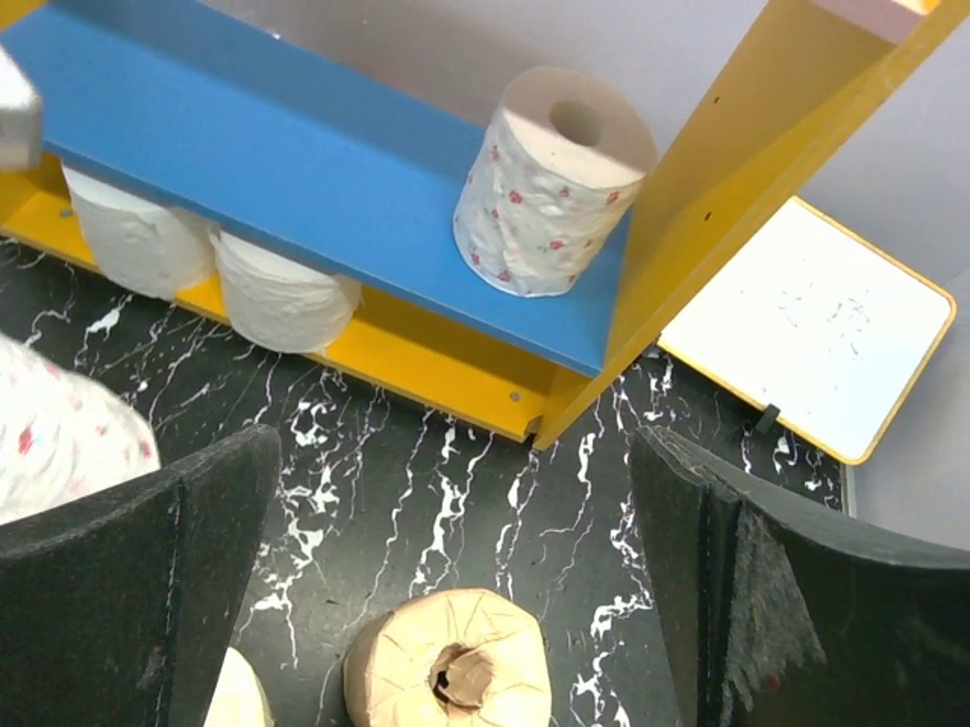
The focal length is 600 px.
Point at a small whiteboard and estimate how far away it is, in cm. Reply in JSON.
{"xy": [813, 324], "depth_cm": 62.1}
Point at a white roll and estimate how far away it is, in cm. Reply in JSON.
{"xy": [567, 155], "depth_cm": 35.3}
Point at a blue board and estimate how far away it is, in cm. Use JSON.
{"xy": [217, 120], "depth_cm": 43.7}
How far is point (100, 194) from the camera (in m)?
0.411
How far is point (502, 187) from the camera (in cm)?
37.4
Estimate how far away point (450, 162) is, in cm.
48.8
